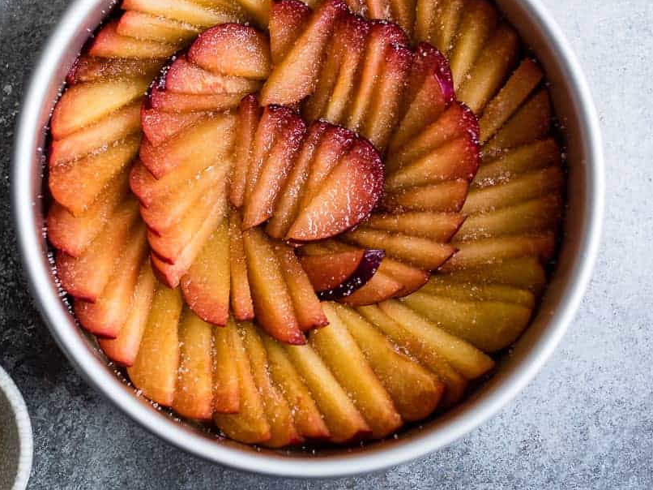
(1) Camera distance of the spiral arrangement of plum slice seen at 303,186?
1) 82.7 cm 2) 25.6 cm 3) 55.9 cm 4) 37.8 cm
Solution: 3
(2) the depth at the spot at 613,111?
1) 62.5 cm 2) 87.8 cm
Solution: 1
(3) Estimate depth: the spot at 382,29.
1) 55.2 cm 2) 29.0 cm
Solution: 1
(4) Depth of the spot at 130,302 from the viewer?
1) 105.8 cm 2) 55.7 cm
Solution: 2
(5) Camera-to-spot at 309,12 range?
1) 23.9 cm 2) 15.7 cm 3) 36.6 cm 4) 55.9 cm
Solution: 4
